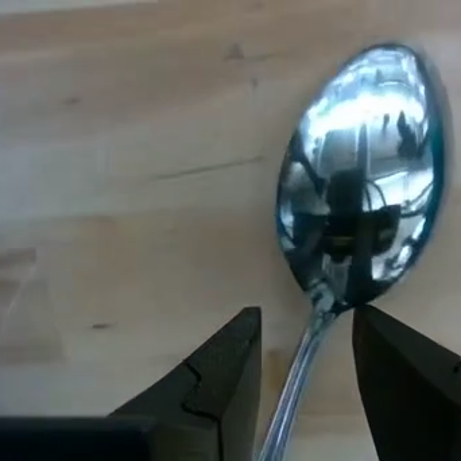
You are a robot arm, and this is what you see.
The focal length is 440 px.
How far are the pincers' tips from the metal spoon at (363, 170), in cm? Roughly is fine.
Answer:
4 cm
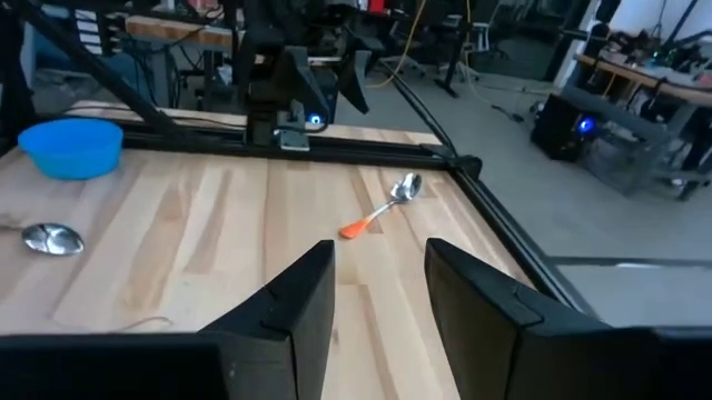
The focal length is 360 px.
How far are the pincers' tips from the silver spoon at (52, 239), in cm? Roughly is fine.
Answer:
44 cm
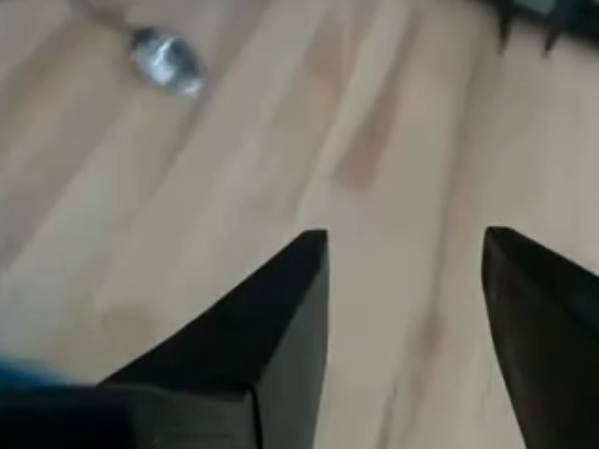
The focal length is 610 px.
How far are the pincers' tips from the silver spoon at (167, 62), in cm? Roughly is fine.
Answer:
38 cm
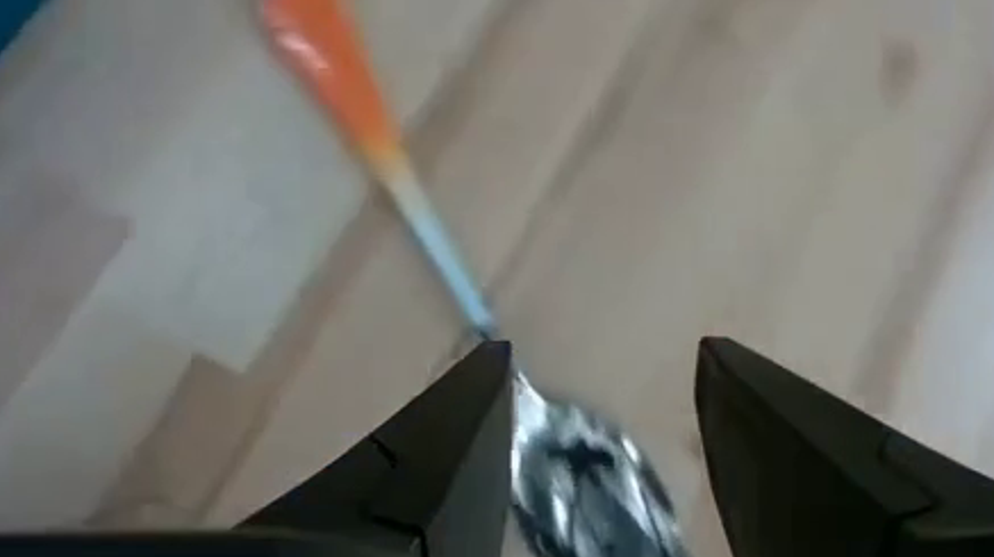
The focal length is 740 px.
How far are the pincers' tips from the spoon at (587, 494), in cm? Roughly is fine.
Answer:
12 cm
